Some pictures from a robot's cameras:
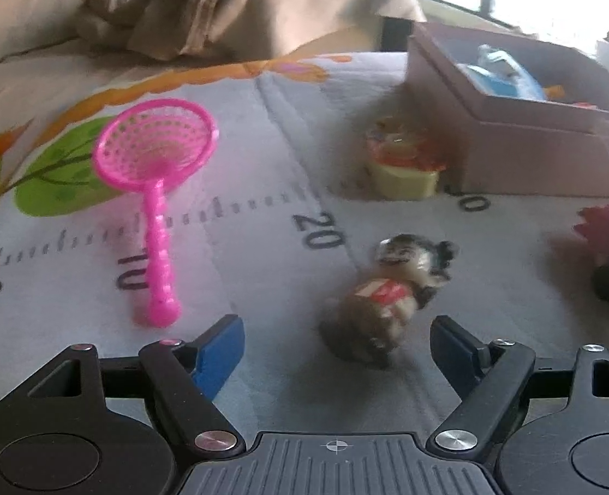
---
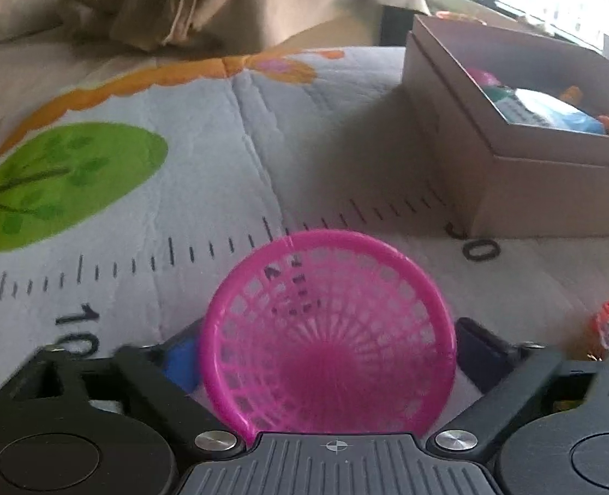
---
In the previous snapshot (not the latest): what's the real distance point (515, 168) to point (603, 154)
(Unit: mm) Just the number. 70
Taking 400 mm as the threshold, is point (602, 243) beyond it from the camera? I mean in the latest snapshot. no
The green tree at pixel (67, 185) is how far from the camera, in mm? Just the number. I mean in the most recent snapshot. 230
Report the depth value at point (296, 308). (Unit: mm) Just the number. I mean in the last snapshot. 132
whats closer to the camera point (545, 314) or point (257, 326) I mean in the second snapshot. point (257, 326)
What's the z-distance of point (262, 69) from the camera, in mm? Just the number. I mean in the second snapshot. 337
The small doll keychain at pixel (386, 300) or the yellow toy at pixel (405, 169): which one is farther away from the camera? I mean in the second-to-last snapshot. yellow toy
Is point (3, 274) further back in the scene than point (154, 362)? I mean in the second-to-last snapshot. yes
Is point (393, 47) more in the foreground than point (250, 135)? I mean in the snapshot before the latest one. no
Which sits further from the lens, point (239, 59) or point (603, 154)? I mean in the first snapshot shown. point (239, 59)
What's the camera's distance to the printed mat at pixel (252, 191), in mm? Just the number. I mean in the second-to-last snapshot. 247
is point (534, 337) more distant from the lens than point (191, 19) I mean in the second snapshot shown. no
